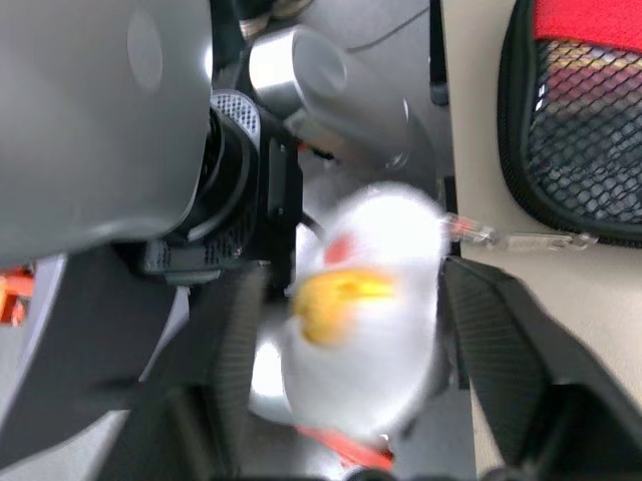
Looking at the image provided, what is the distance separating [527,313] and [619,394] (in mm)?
18

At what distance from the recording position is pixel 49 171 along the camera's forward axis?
102 millimetres

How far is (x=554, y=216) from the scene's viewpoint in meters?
0.15

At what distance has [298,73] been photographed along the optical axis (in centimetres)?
32.4

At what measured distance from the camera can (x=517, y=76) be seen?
16.5 cm

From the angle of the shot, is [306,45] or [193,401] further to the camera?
[306,45]

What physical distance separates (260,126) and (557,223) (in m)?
0.18

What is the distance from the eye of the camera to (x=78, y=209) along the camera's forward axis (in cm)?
11.7

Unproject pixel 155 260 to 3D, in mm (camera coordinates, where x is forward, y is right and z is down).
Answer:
(253, -103, 12)

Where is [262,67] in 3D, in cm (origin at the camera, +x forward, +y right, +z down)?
(33.0, -4.5, -14.5)

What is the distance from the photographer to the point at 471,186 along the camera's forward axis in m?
0.17

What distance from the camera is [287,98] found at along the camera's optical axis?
33.1 centimetres

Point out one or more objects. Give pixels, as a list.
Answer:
- dangling charm [355, 312]

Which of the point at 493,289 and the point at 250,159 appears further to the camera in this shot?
the point at 250,159

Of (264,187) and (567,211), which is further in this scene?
(264,187)

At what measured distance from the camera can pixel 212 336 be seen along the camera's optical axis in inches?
2.79

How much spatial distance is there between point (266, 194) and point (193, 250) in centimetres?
5.8

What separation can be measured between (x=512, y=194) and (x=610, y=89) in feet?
0.17
